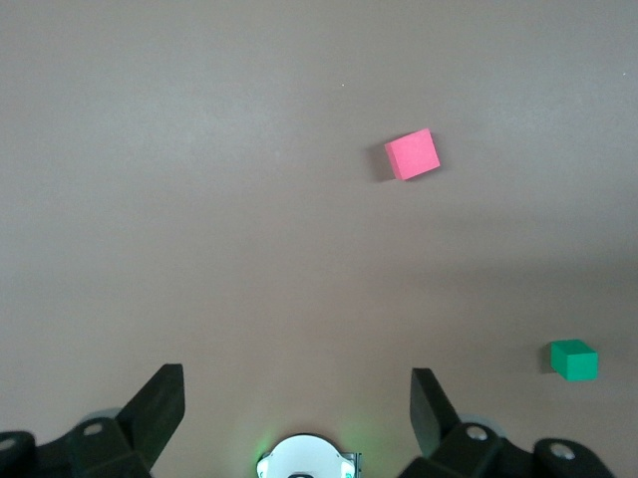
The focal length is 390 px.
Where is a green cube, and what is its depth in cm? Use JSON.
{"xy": [573, 358], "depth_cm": 64.1}
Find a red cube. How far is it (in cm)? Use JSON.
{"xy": [413, 155], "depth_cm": 57.0}
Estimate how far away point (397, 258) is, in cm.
66.3
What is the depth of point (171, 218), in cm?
65.9
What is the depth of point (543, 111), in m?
0.607
